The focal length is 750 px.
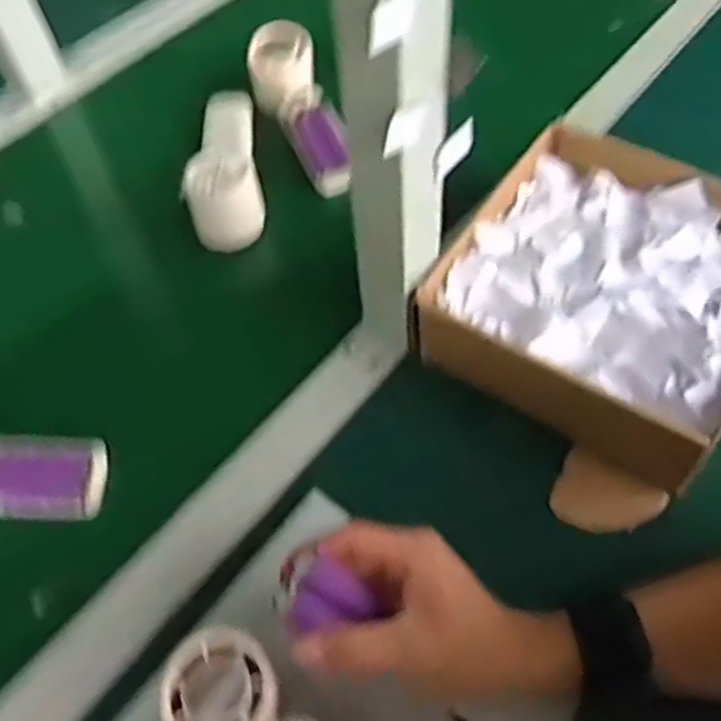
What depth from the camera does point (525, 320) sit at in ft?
1.597

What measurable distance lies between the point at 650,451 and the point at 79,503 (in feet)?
1.194

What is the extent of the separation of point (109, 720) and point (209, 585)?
3.32 inches

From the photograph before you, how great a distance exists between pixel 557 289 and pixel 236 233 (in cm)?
25.7

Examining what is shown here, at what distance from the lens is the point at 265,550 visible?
1.546 ft

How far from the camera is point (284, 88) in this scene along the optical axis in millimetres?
641

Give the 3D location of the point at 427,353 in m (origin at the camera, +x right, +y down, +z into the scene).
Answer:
(0.048, -0.005, 0.525)

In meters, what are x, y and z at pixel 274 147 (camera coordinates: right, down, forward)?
(-0.077, -0.190, 0.659)

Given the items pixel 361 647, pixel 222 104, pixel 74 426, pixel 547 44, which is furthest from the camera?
pixel 74 426

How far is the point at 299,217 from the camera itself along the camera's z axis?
2.164 feet

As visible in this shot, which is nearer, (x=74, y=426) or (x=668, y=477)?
(x=668, y=477)

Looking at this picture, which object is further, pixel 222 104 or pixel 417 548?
pixel 222 104

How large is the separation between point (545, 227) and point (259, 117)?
299mm

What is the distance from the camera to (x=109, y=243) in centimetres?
86.7

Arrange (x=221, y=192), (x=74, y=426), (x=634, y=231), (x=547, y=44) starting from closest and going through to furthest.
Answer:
1. (x=634, y=231)
2. (x=221, y=192)
3. (x=547, y=44)
4. (x=74, y=426)

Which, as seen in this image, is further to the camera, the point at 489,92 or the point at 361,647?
the point at 489,92

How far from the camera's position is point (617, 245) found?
1.688ft

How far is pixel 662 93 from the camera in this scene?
1.113 metres

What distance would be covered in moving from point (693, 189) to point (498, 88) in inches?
13.60

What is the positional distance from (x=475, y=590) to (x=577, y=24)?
23.62 inches

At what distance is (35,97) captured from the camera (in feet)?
2.288

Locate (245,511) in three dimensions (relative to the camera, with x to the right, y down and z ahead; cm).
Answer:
(-7.4, 9.7, 49.4)

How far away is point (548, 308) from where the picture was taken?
48.7cm
